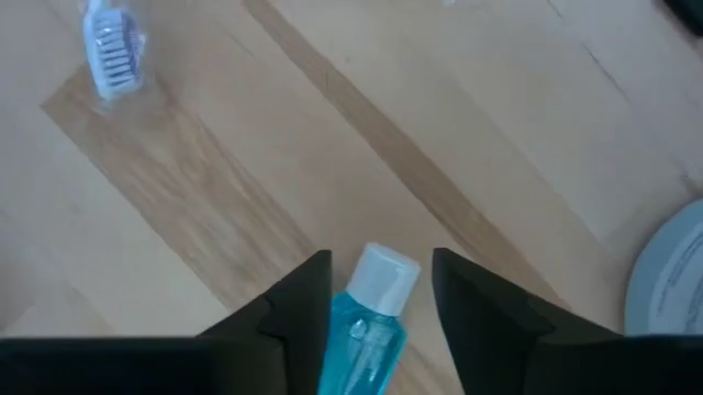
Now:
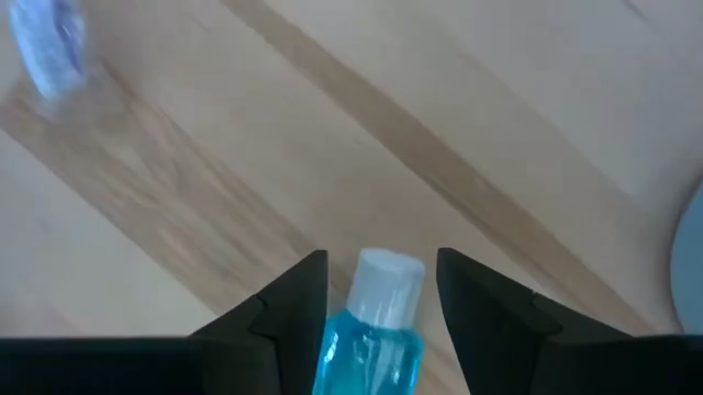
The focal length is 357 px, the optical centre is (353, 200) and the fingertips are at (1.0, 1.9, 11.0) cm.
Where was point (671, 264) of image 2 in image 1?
[626, 294]
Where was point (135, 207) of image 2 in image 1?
[163, 201]
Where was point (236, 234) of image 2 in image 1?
[251, 234]
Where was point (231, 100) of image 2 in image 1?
[260, 114]
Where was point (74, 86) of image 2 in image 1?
[129, 90]
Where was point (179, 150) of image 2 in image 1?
[209, 153]
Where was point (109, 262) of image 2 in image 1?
[132, 250]
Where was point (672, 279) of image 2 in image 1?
[625, 305]
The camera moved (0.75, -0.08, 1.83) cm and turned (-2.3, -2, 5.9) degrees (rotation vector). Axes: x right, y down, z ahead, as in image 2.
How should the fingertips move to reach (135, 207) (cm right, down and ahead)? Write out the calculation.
In image 1: (163, 201)
Lens distortion: small
With the camera's turn undone = (163, 201) rotated by (2.3, 2, -5.9) degrees = (179, 205)
Disparity in x = 179 - 135 = 44 px
Pixels from centre = 179 - 353 = -174 px
Depth = (focal length * move right - pixels from centre * move ahead) / disparity = (357 * 0.75 - (-174) * 1.83) / 44 = (267.75 - (-318.42)) / 44 = 586.17 / 44 = 13.3 cm
Right of the camera = (x - centre x) * depth / focal length = (135 - 353) * 13.3 / 357 = -8.1 cm
Down from the camera = (y - centre y) * depth / focal length = (207 - 200) * 13.3 / 357 = 0.3 cm
From the fingertips = (right, down, depth) - fingertips = (-8.1, 0.3, 13.3) - (1.0, 1.9, 11.0) = (-9.1, -1.6, 2.3) cm
If I closed now, would that point be between the fingertips? no
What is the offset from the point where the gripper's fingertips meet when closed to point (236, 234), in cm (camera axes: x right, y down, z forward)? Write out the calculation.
In image 1: (251, 234)
Lens distortion: small
With the camera's turn undone = (251, 234) rotated by (2.3, 2, -5.9) degrees = (268, 229)
Disparity in x = 268 - 236 = 32 px
Pixels from centre = 268 - 353 = -85 px
Depth = (focal length * move right - pixels from centre * move ahead) / disparity = (357 * 0.75 - (-85) * 1.83) / 32 = (267.75 - (-155.55)) / 32 = 423.3 / 32 = 13.2 cm
Right of the camera = (x - centre x) * depth / focal length = (236 - 353) * 13.2 / 357 = -4.3 cm
Down from the camera = (y - centre y) * depth / focal length = (234 - 200) * 13.2 / 357 = 1.3 cm
From the fingertips = (right, down, depth) - fingertips = (-4.3, 1.3, 13.2) - (1.0, 1.9, 11.0) = (-5.3, -0.6, 2.2) cm
If I closed now, would that point be between the fingertips? no
